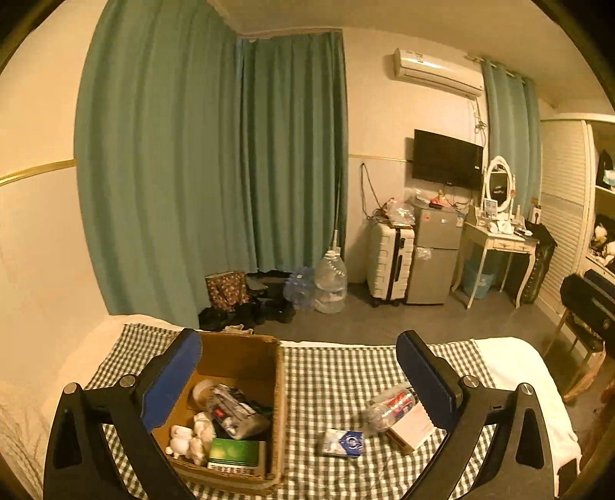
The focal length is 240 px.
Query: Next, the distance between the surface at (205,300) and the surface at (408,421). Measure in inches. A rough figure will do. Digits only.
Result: 59
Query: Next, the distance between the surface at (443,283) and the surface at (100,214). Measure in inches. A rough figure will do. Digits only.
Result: 87
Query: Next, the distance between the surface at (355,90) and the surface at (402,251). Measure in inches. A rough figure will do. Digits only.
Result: 55
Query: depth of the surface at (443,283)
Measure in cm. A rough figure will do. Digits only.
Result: 166
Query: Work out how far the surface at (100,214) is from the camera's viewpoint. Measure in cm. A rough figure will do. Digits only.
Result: 67
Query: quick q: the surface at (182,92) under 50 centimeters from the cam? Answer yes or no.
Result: no
